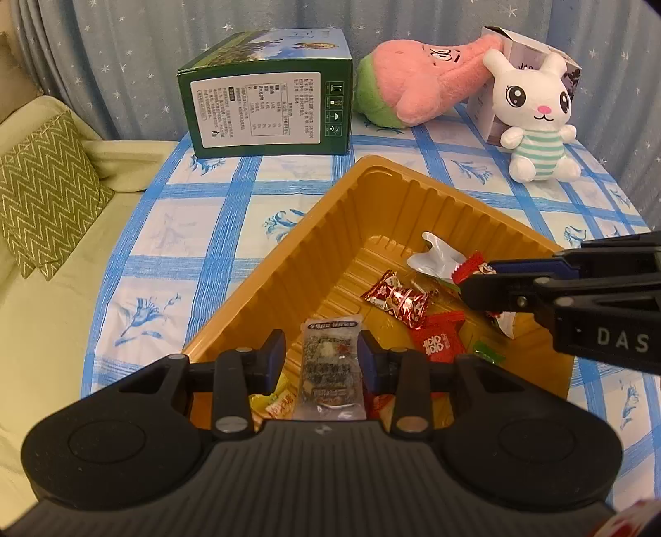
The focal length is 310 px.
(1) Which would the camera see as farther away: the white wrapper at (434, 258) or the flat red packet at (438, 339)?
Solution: The white wrapper.
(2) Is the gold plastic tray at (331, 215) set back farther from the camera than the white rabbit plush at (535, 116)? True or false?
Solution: False.
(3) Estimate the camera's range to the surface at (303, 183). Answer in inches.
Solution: Approx. 13.3 in.
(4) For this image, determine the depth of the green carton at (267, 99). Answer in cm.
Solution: Approx. 31.3 cm.
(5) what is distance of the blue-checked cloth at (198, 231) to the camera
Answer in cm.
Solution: Approx. 29.1 cm.
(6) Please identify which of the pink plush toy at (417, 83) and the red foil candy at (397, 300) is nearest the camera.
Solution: The red foil candy.
